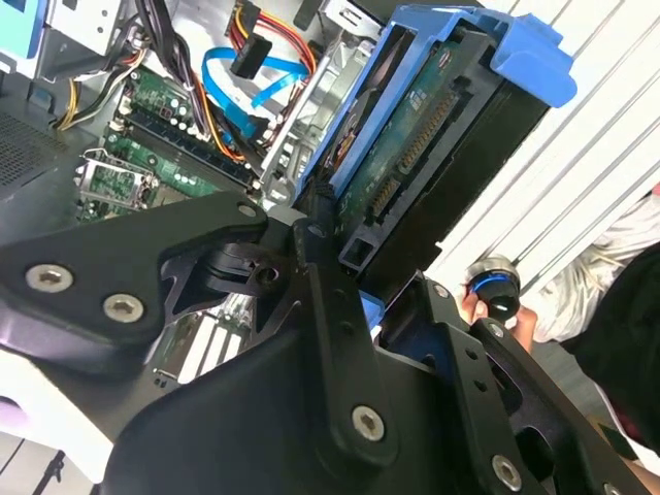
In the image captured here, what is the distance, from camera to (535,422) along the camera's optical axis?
0.096 m

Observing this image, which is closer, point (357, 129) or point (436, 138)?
point (436, 138)

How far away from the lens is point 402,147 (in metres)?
0.111

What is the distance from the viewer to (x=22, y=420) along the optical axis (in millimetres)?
68

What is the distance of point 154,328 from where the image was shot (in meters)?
0.066

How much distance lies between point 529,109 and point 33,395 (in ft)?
0.372

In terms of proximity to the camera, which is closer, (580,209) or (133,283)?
(133,283)

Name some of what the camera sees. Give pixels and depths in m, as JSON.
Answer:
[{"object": "disk", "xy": [433, 134], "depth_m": 0.104}]

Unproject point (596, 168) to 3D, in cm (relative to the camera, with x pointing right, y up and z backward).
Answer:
(28.9, 8.3, -43.6)

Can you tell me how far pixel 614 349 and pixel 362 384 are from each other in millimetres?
897

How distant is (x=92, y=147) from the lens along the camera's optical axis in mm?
416

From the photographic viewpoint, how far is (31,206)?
0.358 m

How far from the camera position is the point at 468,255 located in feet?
1.645

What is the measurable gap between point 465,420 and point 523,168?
426mm

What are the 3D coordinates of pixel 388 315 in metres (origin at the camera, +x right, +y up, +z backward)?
(0.019, -0.022, -0.129)

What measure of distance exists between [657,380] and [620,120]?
52.0cm

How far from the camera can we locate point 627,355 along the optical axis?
0.741 m

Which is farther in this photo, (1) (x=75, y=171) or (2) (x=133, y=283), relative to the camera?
(1) (x=75, y=171)
